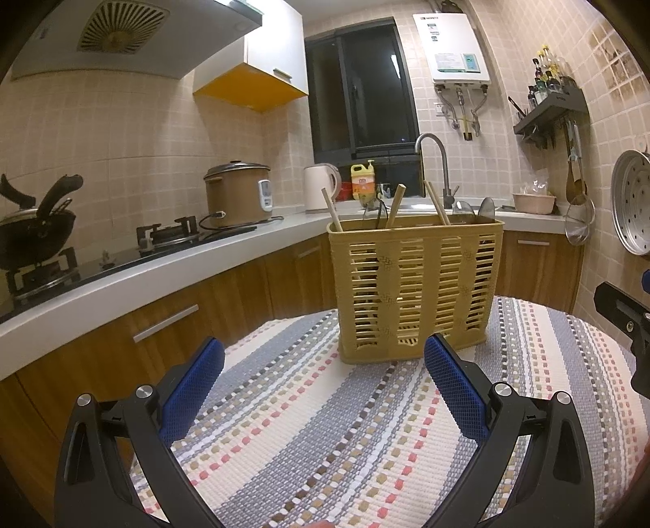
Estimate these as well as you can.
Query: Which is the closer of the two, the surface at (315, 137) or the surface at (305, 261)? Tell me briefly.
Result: Looks like the surface at (305, 261).
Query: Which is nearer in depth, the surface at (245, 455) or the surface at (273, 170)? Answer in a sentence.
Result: That's the surface at (245, 455).
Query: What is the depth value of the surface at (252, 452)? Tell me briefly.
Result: Close to 6.2 inches.
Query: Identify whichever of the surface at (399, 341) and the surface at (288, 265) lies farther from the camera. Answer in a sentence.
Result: My answer is the surface at (288, 265).
